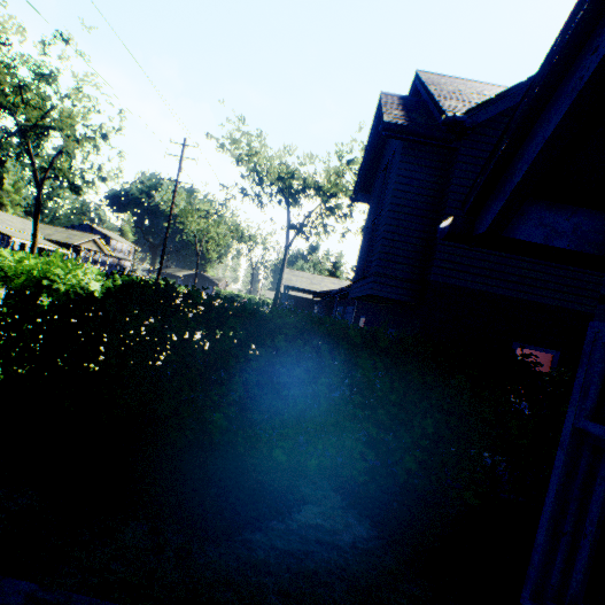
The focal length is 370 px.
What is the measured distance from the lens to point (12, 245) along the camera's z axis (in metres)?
44.8

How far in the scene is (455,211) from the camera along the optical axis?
27.7 ft

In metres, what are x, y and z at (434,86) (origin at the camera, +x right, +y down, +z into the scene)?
(3.80, -6.25, 11.26)

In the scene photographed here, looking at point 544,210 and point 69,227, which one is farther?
point 69,227

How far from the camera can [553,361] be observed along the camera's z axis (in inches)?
330

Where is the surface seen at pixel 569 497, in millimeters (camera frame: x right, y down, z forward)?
(1396, 1028, 1947)

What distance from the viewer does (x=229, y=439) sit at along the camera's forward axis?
16.9 feet

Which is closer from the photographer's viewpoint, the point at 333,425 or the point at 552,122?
the point at 552,122

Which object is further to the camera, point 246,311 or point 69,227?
point 69,227

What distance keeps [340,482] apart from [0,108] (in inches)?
1761

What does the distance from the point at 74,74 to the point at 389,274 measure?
3451 centimetres

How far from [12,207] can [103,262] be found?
18022mm

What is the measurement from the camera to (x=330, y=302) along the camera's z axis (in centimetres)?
4038

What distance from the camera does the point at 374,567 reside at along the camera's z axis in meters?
3.49

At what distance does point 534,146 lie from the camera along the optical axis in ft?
6.62

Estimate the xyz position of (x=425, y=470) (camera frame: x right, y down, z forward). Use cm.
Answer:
(169, 233, 507)

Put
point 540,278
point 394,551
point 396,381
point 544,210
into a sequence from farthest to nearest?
point 540,278
point 396,381
point 394,551
point 544,210

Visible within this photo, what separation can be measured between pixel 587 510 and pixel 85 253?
70.4m

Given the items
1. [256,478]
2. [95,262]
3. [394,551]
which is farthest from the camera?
[95,262]

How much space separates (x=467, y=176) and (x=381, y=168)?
3.80 m

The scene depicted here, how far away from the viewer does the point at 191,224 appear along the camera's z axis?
7975 centimetres

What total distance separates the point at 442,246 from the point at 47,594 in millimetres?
8422

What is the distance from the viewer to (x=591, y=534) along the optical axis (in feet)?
6.25
